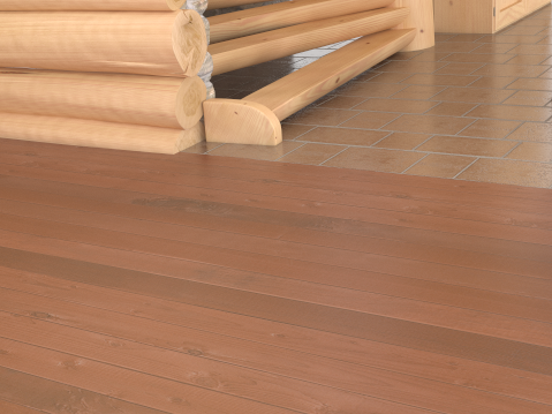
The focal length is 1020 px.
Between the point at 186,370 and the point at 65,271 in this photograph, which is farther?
the point at 65,271

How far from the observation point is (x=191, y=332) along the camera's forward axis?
13.2 feet

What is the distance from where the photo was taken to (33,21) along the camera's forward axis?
6.81 meters

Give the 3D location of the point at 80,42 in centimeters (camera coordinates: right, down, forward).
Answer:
(-127, -107, 659)

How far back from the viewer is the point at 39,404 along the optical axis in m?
3.55

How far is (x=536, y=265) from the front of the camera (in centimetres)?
446

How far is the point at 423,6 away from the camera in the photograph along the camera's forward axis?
9.07 metres

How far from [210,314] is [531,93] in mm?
3949

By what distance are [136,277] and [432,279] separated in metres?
1.31

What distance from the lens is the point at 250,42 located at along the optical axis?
7.52 metres

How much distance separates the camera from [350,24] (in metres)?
8.31

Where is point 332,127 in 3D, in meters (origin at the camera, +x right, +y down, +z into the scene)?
(0.37, -0.53, 6.85)

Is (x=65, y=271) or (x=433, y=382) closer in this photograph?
(x=433, y=382)

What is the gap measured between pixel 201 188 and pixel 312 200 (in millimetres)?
700

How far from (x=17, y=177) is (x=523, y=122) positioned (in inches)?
126

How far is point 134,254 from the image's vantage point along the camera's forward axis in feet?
16.0

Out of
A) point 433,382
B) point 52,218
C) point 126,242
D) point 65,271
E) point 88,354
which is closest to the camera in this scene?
point 433,382

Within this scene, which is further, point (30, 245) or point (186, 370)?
point (30, 245)

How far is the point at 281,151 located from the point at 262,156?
0.14m

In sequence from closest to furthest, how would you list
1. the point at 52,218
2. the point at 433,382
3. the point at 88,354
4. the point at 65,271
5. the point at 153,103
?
the point at 433,382
the point at 88,354
the point at 65,271
the point at 52,218
the point at 153,103

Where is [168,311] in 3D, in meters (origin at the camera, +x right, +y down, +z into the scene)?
(-0.45, 0.44, 4.22)

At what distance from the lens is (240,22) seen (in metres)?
7.88

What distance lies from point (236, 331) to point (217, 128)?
2.84m
